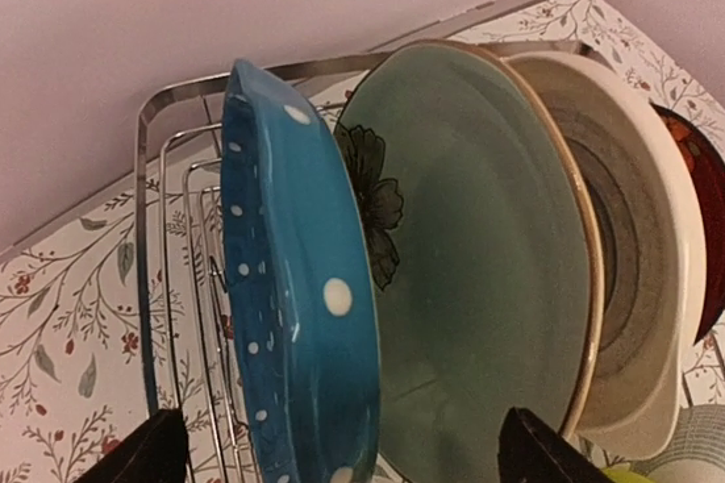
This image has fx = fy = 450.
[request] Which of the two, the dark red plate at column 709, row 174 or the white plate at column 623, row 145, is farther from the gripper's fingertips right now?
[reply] The dark red plate
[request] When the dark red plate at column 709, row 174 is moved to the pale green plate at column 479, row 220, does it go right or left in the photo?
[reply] Left
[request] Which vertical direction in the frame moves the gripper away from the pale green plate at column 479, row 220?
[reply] Down
